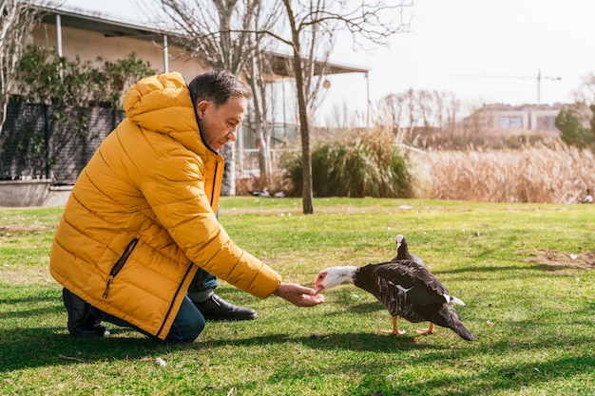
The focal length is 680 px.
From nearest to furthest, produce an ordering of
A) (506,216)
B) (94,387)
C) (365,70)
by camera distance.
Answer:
(94,387), (506,216), (365,70)

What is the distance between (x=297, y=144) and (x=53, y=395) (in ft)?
44.7

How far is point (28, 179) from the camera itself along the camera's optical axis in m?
14.1

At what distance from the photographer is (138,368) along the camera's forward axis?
119 inches

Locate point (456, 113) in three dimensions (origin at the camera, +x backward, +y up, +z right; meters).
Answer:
(-46.84, 5.86, 11.02)

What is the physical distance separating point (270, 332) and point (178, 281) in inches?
27.5

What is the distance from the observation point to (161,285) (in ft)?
10.4

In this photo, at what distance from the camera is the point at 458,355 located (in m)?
3.19

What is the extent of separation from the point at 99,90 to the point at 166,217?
540 inches

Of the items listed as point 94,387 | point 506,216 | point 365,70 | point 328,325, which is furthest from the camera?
point 365,70

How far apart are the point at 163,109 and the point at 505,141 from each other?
39.0 m

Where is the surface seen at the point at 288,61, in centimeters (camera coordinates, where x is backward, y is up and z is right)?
(-2470, 500, -33)

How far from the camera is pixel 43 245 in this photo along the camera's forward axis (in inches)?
281

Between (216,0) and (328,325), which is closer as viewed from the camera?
(328,325)

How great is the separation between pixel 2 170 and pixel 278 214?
647cm

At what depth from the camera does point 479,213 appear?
34.6 feet

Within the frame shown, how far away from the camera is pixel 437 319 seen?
10.8 feet

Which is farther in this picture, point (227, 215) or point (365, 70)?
point (365, 70)

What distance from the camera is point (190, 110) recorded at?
3178 millimetres

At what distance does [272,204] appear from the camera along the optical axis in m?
12.8

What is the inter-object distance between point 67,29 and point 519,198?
12.7 meters

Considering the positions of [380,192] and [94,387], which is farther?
[380,192]

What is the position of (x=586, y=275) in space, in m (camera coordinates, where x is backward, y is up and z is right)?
(-5.24, -0.60, 2.24)
